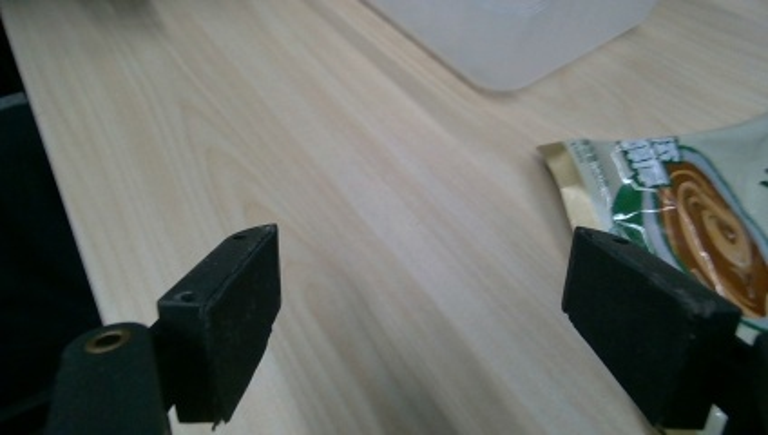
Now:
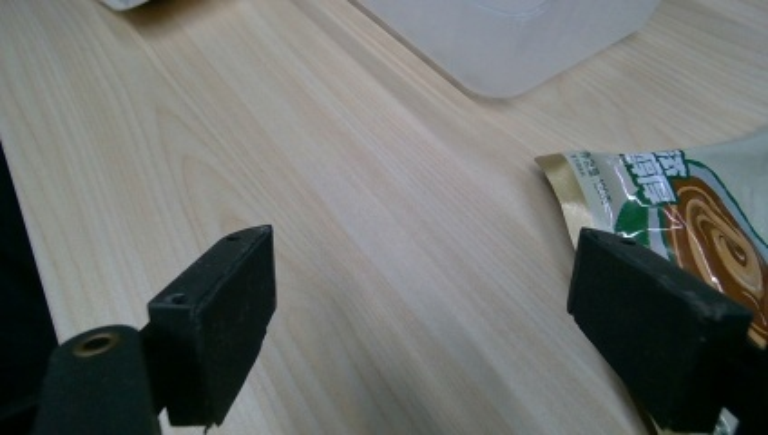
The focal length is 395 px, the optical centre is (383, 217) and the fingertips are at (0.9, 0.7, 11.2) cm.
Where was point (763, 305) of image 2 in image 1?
[751, 279]
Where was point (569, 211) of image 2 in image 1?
[568, 195]
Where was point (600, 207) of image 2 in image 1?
[597, 191]
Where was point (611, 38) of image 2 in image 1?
[612, 33]
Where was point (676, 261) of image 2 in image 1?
[668, 240]
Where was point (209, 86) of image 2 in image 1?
[229, 84]
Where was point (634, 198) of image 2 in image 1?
[630, 182]
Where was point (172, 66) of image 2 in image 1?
[195, 65]
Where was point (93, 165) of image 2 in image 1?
[125, 158]
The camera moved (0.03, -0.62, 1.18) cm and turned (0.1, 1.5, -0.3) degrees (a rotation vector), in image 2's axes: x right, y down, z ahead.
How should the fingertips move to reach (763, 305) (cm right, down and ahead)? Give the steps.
Same point in image 1: (751, 279)
Lens distortion: small
Corrected for the turn = (751, 279) rotated by (-0.1, -1.5, 0.3) degrees = (732, 280)
Shift in x = 732 - 763 = -31 px
Pixels from centre = 732 - 383 = 349 px
Depth = (focal length × move right - pixels from centre × move ahead) / shift = (395 × 0.03 - 349 × 1.18) / (-31) = (11.85 - 411.82) / (-31) = -399.97 / (-31) = 12.9 cm
Right of the camera = (x - centre x) × depth / focal length = (763 - 383) × 12.9 / 395 = 12.4 cm
Down from the camera = (y - centre y) × depth / focal length = (305 - 217) × 12.9 / 395 = 2.9 cm
From the fingertips = (right, down, depth) - fingertips = (12.4, 2.9, 12.9) - (0.9, 0.7, 11.2) = (11.5, 2.2, 1.7) cm
Is that point where the fingertips would close? no
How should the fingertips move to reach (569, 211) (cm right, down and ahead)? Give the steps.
Same point in image 1: (568, 195)
Lens distortion: small
Corrected for the turn = (568, 195) rotated by (-0.1, -1.5, 0.3) degrees = (556, 197)
Shift in y = 197 - 211 = -14 px
Pixels from centre = 197 - 217 = -20 px
Depth = (focal length × move down - pixels from centre × move ahead) / shift = (395 × (-0.62) - (-20) × 1.18) / (-14) = (-244.9 - (-23.6)) / (-14) = -221.3 / (-14) = 15.8 cm
Right of the camera = (x - centre x) × depth / focal length = (569 - 383) × 15.8 / 395 = 7.4 cm
Down from the camera = (y - centre y) × depth / focal length = (211 - 217) × 15.8 / 395 = -0.2 cm
From the fingertips = (right, down, depth) - fingertips = (7.4, -0.2, 15.8) - (0.9, 0.7, 11.2) = (6.5, -0.9, 4.6) cm
Is that point where the fingertips would close? no
